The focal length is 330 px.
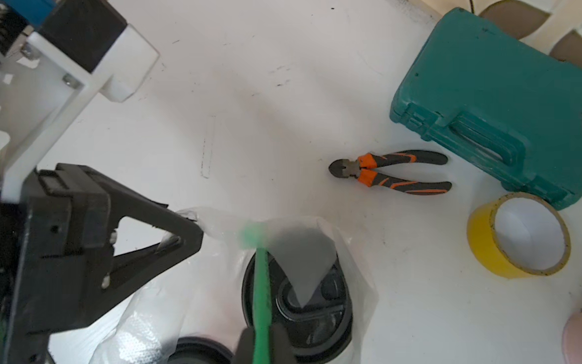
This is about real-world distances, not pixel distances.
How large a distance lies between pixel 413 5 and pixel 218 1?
33.3cm

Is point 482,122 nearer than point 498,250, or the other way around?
point 498,250

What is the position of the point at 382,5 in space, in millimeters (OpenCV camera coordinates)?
(154, -282, 566)

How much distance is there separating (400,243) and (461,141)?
148 millimetres

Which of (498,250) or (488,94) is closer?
(498,250)

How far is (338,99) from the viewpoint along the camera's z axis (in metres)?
0.504

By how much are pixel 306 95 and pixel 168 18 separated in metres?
0.266

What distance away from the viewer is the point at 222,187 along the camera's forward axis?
44.8 cm

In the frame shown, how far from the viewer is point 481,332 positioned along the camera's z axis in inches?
16.78

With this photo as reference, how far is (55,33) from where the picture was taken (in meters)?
0.130

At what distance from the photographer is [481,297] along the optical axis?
0.438m

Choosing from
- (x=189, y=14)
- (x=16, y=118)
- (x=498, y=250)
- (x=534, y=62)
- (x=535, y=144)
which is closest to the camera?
(x=16, y=118)

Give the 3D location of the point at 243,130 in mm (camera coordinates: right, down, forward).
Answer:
(-70, -71, 476)

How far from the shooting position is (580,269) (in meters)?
0.459

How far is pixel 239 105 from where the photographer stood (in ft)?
1.602

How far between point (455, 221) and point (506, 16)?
30.9 cm

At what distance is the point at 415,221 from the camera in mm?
458

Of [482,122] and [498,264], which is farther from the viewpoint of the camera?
[482,122]

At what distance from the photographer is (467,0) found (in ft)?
1.792

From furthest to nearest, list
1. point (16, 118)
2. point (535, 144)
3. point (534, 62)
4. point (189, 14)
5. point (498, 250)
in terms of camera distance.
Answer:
1. point (189, 14)
2. point (534, 62)
3. point (535, 144)
4. point (498, 250)
5. point (16, 118)

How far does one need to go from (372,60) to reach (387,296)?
1.065 feet

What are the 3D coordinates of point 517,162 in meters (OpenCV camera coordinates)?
(0.285, -0.026, 0.453)

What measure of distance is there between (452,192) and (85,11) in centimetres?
46.4
